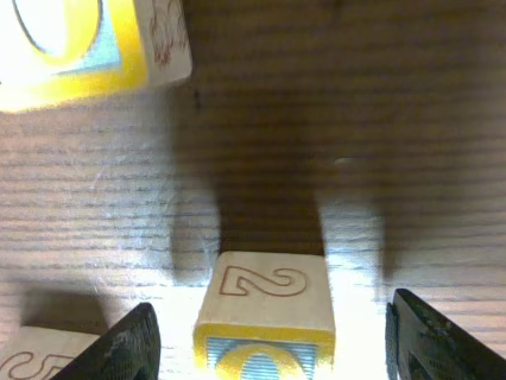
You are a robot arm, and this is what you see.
[request] Which side of the pale block near x=39, y=350 is the midpoint between the pale block near x=39, y=350 and the yellow-faced cube near x=264, y=328, left or right?
[reply] right
[request] If the yellow-faced cube near x=264, y=328's image x-coordinate (increasing rightward) were mistakenly reported using the pale block near x=39, y=350's, would the value be too small or too large?
[reply] too small
